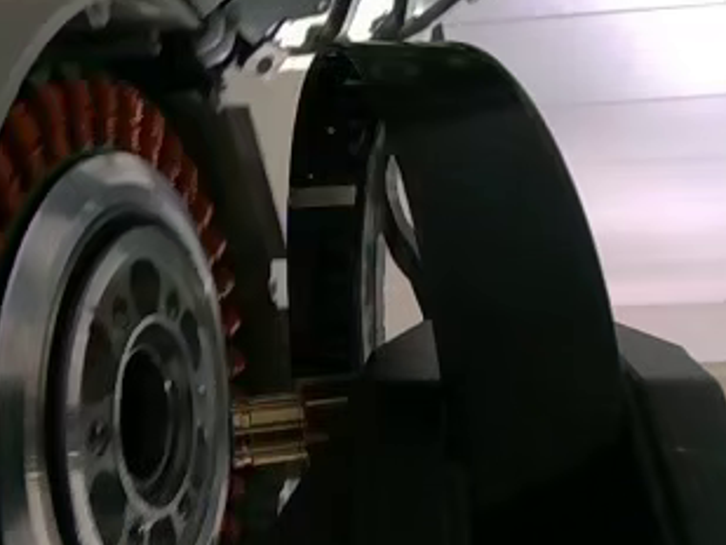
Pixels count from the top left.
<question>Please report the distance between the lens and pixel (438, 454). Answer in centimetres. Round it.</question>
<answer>about 6 centimetres</answer>
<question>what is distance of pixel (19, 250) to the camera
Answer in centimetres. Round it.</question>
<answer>about 9 centimetres</answer>
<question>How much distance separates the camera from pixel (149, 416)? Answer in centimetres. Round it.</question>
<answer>about 12 centimetres</answer>
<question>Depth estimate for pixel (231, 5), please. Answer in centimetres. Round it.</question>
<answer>about 12 centimetres</answer>
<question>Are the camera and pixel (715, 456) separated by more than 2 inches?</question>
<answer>yep</answer>
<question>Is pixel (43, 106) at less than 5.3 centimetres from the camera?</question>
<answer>nope</answer>
